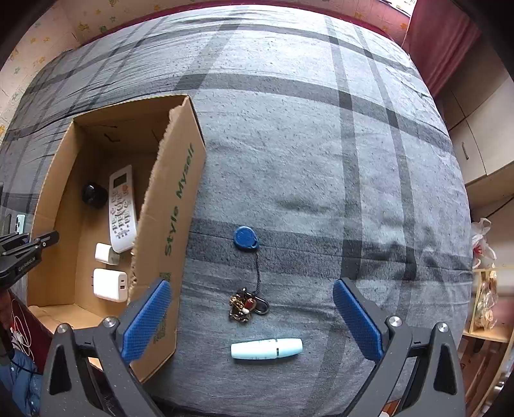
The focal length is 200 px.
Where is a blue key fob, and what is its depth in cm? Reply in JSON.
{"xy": [246, 238], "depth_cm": 24.6}
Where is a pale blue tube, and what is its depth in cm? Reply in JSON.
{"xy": [267, 348], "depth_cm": 20.2}
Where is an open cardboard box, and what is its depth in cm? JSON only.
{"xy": [173, 205], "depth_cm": 19.2}
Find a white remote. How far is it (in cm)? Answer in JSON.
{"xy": [121, 208], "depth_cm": 23.7}
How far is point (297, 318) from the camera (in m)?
0.229
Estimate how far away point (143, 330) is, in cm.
7.0
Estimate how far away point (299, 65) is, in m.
0.324
